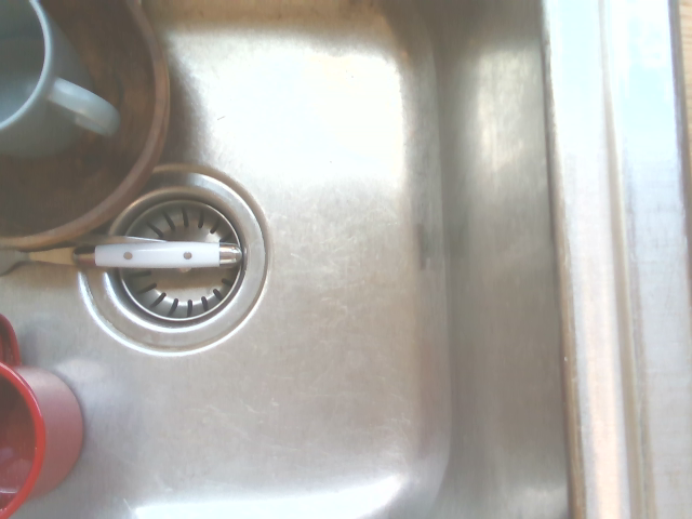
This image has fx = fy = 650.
Q1. is the spot at (x=429, y=448) further away than 30 centimeters from cam
(Y/N)
A1. Y

Q2. What's the distance from my viewpoint to the spot at (x=48, y=475)? Tell me briefly.
A2. Somewhere near 35.5 centimeters.

Q3. How much distance separates the camera from the spot at (x=335, y=224)? Tell me briefly.
A3. About 40.9 centimeters from the camera.

Q4. Any idea how far the spot at (x=147, y=228) is from the spot at (x=429, y=448)? Answer in a sentence.
A4. The distance is about 22.1 centimeters.

Q5. distance camera the spot at (x=147, y=228)
Tell me briefly.
A5. Estimated at 41.5 centimeters.

Q6. How far is the spot at (x=546, y=295) from the spot at (x=335, y=224)? Answer in a sentence.
A6. The distance is about 20.1 centimeters.

Q7. Work out how far the spot at (x=546, y=295) is from the camera's viewpoint. Answer in a sentence.
A7. It's roughly 22.5 centimeters from the lens.

